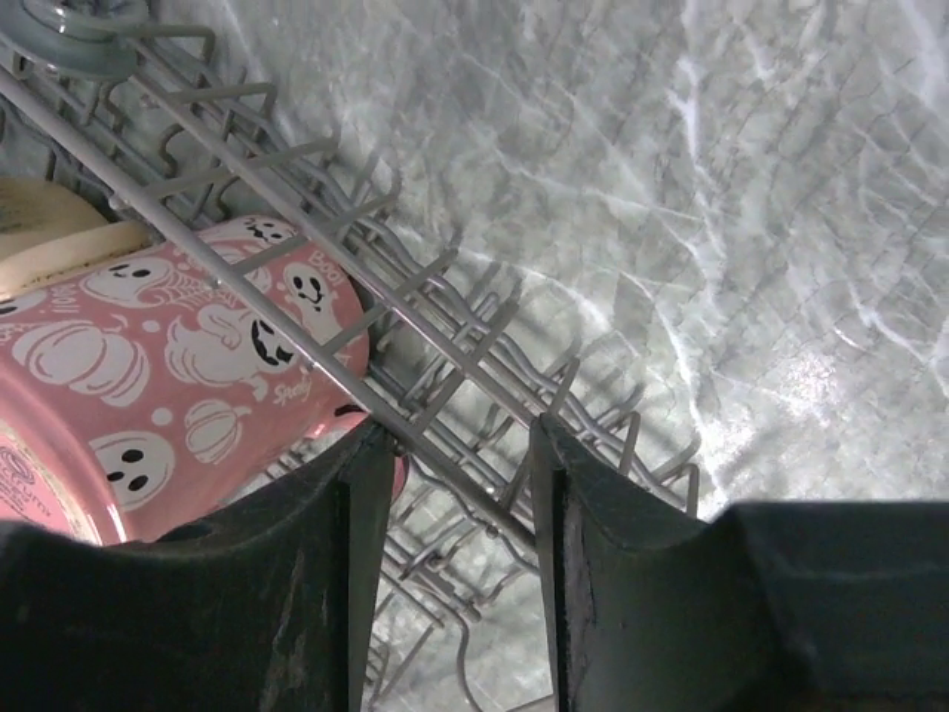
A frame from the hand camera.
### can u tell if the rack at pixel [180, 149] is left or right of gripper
Left

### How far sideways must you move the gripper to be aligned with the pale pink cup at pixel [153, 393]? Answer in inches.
Left: 3.2 in

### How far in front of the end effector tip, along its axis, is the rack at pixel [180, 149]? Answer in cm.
About 13.3 cm

